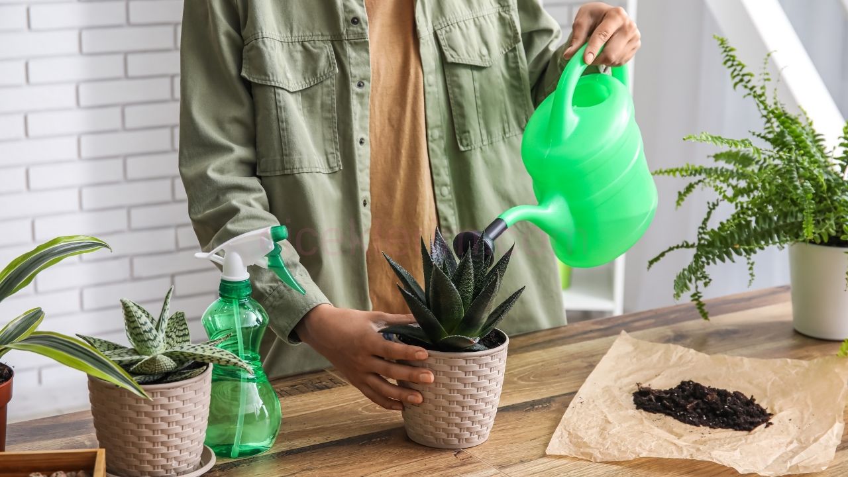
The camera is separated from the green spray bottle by 1.44 m.
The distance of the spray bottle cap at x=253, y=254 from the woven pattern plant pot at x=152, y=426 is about 0.21 m.
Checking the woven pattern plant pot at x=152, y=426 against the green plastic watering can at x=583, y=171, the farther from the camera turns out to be the green plastic watering can.
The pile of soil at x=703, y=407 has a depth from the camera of 1.60 m.
